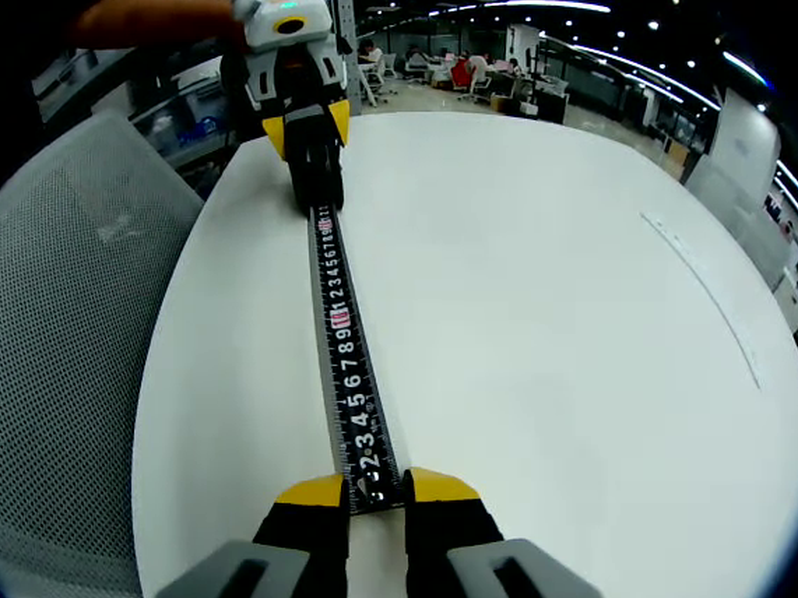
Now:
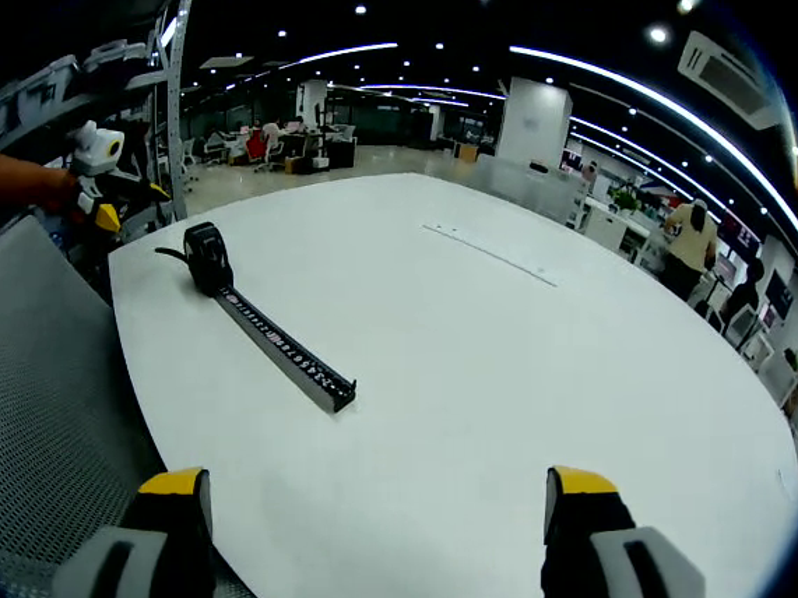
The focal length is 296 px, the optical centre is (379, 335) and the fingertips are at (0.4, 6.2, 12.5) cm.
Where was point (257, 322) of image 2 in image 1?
[335, 279]
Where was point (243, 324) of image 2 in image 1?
[315, 278]
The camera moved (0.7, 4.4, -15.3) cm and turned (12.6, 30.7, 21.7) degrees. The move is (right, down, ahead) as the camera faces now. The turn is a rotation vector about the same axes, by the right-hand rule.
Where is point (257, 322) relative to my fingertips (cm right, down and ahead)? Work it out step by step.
Match in image 1: (335, 279)
Lens distortion: small
Corrected for the turn = (335, 279) rotated by (-12.6, -30.7, -21.7) degrees = (133, 400)
Disparity in x = 133 - 257 = -124 px
Pixels from centre = 133 - 379 = -246 px
Depth = (focal length × move right - pixels from centre × move ahead) / disparity = (296 × 0.7 - (-246) × (-15.3)) / (-124) = (207.2 - 3763.8) / (-124) = -3556.6 / (-124) = 28.7 cm
Right of the camera ≈ -12.5 cm
Down from the camera ≈ -1.3 cm
Offset = (right, down, depth) - fingertips = (-12.5, -1.3, 28.7) - (0.4, 6.2, 12.5) = (-12.9, -7.5, 16.2) cm
If I closed now, would that point be between the fingertips? no
